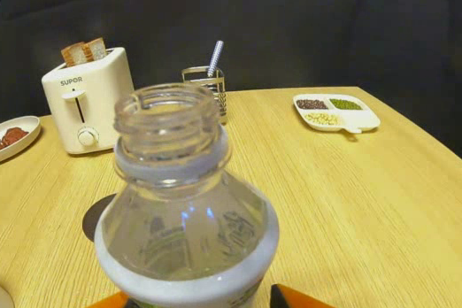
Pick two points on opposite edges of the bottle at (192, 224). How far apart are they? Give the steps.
True span ≈ 6.4 cm
Edge pixels: (105, 209), (278, 239)
Span in pixels = √((278 - 105)² + (239 - 209)²) = 176 px
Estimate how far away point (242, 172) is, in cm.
39.1
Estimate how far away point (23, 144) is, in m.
0.491
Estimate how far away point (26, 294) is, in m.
0.231
